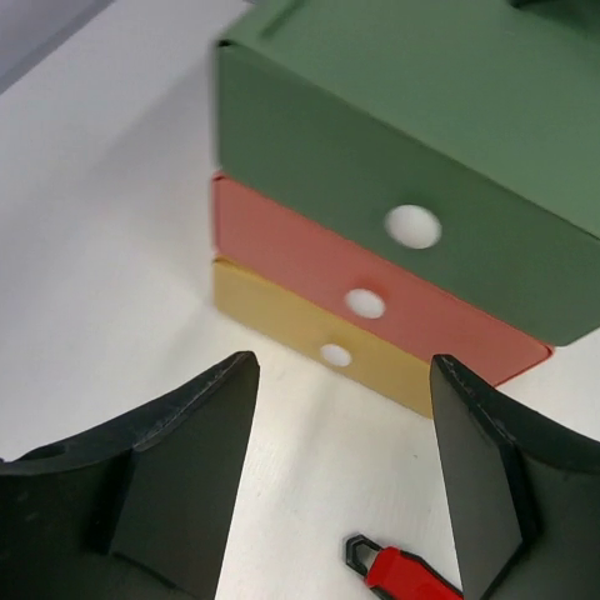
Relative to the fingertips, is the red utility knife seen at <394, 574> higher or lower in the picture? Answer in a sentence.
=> In the picture, the red utility knife seen at <394, 574> appears lower than the fingertips.
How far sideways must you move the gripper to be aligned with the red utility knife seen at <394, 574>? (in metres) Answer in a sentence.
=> Seen from the wrist camera, the red utility knife seen at <394, 574> is offset from the fingertips by 0.025 m to the right.
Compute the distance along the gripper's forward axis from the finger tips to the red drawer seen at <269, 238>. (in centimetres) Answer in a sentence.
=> The gripper's remaining advance to be level with the red drawer seen at <269, 238> is 10.5 cm.
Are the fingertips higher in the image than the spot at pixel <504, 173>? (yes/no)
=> No.
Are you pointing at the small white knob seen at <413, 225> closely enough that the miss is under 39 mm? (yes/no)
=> yes
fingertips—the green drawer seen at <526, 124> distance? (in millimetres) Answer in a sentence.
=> The Euclidean distance from the gripper fingertips to the green drawer seen at <526, 124> is 122 mm.
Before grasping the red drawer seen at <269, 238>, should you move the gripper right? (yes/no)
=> no
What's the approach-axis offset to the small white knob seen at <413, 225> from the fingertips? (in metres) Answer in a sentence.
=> Projected onto the approach axis, the distance from the fingertips to the small white knob seen at <413, 225> comes to 0.071 m.
